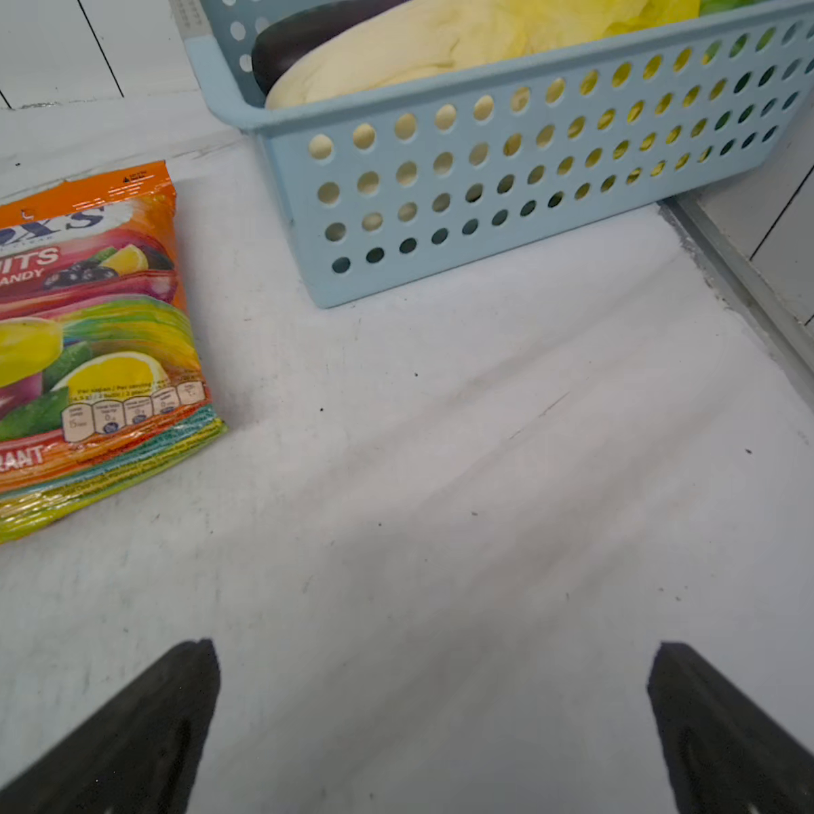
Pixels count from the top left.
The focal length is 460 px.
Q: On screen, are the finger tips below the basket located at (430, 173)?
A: Yes.
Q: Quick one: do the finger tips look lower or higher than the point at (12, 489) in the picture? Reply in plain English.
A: In the picture, the finger tips appear lower than the point at (12, 489).
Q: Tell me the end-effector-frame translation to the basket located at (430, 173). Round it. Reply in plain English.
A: For the jaws to reach the basket, they need to travel 0.00 m to the left, 0.08 m up and 0.13 m forward.
